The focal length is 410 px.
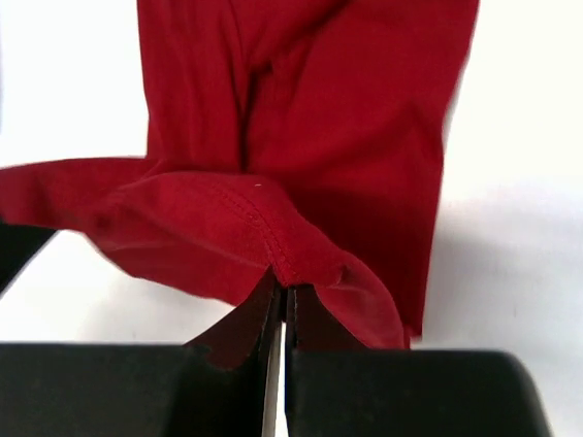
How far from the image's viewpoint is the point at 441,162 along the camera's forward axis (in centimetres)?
23.8

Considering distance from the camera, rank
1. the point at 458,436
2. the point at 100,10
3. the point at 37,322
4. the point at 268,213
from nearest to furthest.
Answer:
the point at 458,436 < the point at 268,213 < the point at 100,10 < the point at 37,322

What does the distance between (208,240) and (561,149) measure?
7.48 inches

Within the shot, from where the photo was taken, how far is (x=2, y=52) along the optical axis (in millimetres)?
415

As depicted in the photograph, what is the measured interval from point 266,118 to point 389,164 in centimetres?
9.1

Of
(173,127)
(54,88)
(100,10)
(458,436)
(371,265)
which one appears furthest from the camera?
(54,88)

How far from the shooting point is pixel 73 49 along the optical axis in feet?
1.206

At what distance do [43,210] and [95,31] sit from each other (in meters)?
0.209

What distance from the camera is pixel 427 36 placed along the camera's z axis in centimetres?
23.0

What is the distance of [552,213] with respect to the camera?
0.715 ft

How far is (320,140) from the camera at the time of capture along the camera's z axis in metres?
0.264

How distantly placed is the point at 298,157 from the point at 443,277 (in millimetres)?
122

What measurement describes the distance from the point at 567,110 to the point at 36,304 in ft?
1.796

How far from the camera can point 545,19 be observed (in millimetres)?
205

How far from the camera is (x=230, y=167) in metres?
0.289

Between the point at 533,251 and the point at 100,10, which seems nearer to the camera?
the point at 533,251

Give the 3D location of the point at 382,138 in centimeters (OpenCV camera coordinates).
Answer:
(5.6, -4.9, 24.8)

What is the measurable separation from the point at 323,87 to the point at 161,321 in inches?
10.32

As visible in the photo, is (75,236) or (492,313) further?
(75,236)

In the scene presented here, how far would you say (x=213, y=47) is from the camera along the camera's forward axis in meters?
0.281

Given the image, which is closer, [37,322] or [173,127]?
[173,127]

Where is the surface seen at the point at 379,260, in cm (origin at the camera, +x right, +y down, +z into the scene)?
(5.8, 2.8, 26.4)

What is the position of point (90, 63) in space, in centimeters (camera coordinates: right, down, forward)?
(-17.6, -13.6, 36.1)
